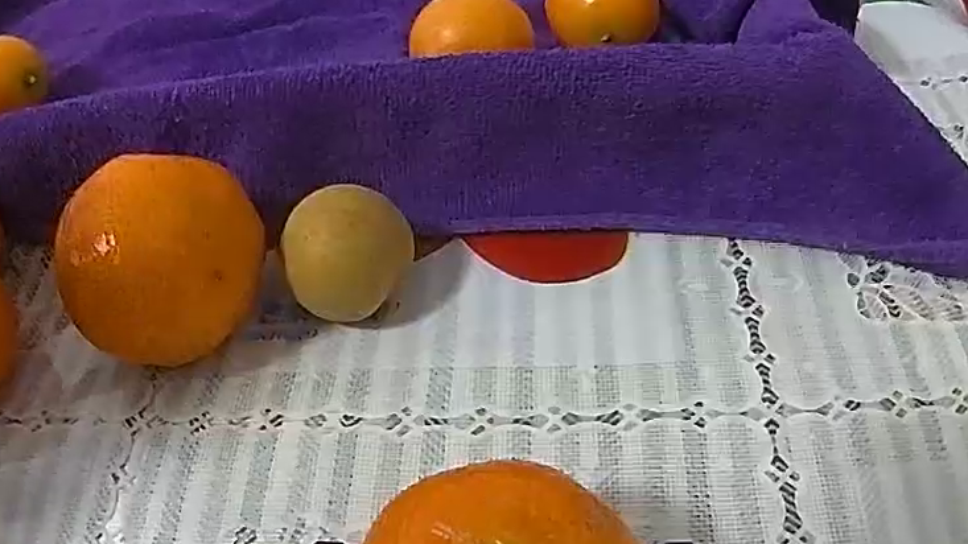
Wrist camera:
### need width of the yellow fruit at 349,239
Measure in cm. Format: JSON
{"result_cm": 2.6}

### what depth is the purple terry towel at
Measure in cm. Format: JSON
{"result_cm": 25.0}

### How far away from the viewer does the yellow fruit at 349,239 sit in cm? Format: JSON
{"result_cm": 15.4}

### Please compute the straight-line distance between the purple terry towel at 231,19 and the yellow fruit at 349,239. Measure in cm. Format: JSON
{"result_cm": 14.8}

